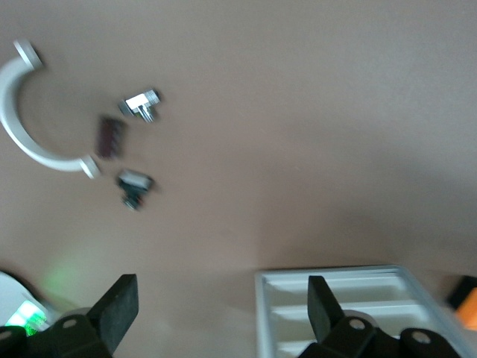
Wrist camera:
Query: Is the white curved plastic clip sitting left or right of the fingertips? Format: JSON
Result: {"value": "left"}
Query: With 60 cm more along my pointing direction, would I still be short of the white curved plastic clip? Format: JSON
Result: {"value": false}
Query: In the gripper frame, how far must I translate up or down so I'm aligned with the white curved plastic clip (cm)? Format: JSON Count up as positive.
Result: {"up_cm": 20.1}
